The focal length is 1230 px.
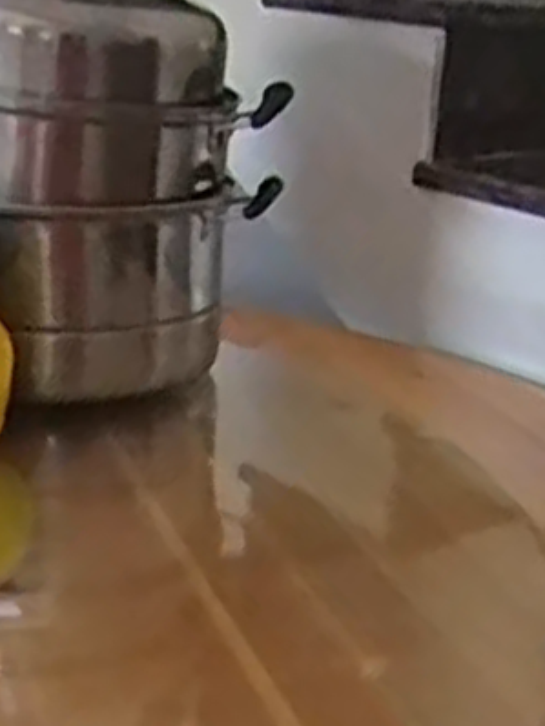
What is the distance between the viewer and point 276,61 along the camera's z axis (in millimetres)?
1460

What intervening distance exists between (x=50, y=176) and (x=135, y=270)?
0.313 feet

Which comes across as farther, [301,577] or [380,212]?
[380,212]

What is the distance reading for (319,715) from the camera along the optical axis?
25.48 inches

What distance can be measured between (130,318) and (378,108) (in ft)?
1.438

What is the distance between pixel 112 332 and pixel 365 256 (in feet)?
1.587

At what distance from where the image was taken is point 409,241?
136.7cm

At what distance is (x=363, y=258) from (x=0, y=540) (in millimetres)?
653

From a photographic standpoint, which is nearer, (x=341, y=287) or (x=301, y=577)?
(x=301, y=577)

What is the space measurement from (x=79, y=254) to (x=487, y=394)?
0.419m

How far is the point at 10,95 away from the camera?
971 millimetres

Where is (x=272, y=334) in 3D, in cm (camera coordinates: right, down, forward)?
(0.1, -2.7, 126.4)

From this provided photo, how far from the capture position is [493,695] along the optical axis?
0.677 m

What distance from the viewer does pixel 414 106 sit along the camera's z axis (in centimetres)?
128.8

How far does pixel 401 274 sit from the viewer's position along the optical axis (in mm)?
1401

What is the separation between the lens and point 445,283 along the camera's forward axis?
1348mm

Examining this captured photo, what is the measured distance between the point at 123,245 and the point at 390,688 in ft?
1.501

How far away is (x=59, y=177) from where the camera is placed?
38.94 inches

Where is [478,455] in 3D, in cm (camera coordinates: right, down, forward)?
(19.2, 8.5, 114.1)

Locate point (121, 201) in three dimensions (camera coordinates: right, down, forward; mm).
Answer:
(-117, -123, 994)
